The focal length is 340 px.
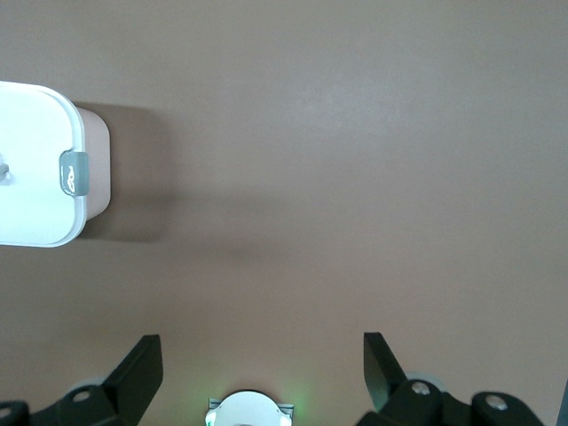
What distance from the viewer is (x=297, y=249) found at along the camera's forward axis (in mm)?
677

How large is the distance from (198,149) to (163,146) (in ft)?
0.214

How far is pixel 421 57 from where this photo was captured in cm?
60.2

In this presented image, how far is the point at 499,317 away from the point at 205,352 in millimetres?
616

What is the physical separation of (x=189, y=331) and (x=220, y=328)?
0.066 meters

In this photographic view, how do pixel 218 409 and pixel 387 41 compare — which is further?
pixel 218 409

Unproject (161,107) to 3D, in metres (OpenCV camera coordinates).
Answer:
(-0.229, -0.195, 0.625)

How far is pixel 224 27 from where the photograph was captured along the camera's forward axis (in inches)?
23.45

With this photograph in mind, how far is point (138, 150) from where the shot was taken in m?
0.641

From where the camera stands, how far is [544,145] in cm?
62.9

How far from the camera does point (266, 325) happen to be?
71.1cm

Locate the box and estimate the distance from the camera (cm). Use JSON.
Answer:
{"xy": [43, 165], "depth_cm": 49.3}

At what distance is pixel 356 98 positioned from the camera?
2.025 feet

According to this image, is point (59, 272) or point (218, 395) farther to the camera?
point (218, 395)

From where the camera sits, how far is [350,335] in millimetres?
714

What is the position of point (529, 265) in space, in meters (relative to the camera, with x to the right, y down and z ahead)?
(0.484, 0.102, 0.677)

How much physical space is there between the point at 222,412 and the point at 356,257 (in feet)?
1.426

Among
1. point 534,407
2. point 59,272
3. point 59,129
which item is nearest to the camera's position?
point 59,129
